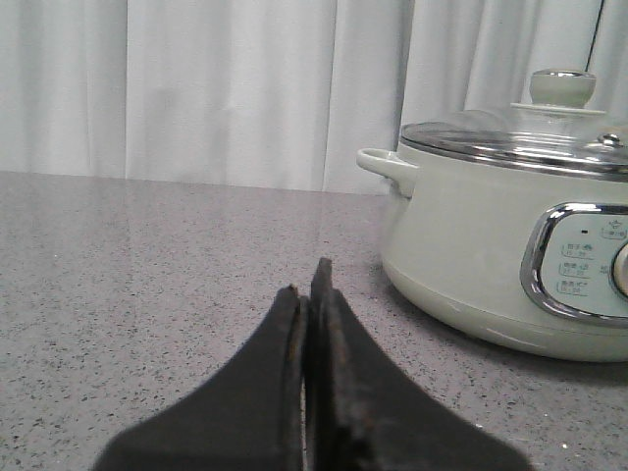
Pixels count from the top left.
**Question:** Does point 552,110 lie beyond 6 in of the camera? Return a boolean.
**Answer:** True

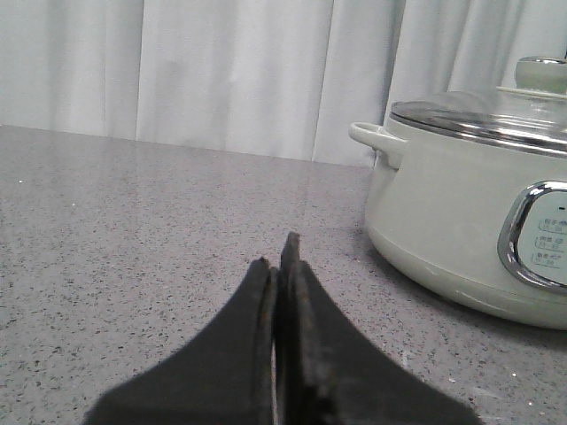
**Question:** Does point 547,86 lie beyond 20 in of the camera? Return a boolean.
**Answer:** False

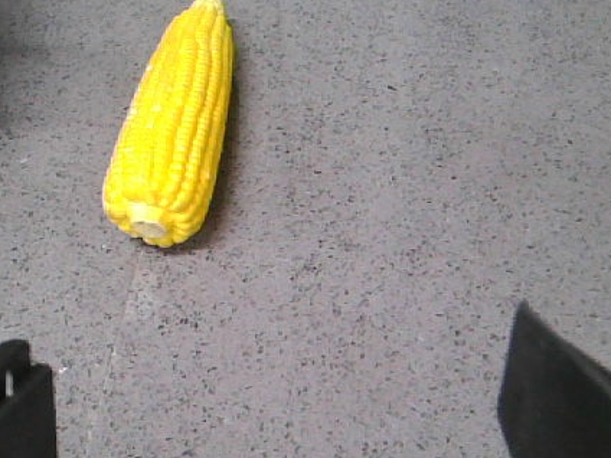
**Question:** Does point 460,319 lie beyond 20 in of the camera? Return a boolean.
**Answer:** False

